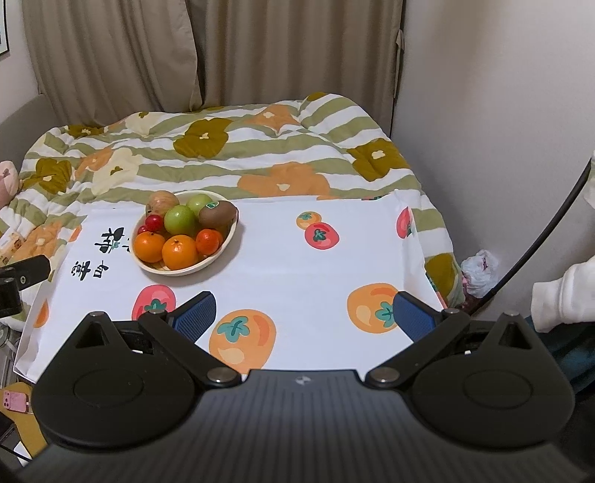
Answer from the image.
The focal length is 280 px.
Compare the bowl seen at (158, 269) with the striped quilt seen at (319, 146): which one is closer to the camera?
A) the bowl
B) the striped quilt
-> A) the bowl
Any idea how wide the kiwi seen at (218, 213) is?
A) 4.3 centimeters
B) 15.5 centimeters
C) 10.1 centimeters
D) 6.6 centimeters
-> A) 4.3 centimeters
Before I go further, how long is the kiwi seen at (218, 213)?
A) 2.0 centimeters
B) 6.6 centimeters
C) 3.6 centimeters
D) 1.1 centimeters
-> B) 6.6 centimeters
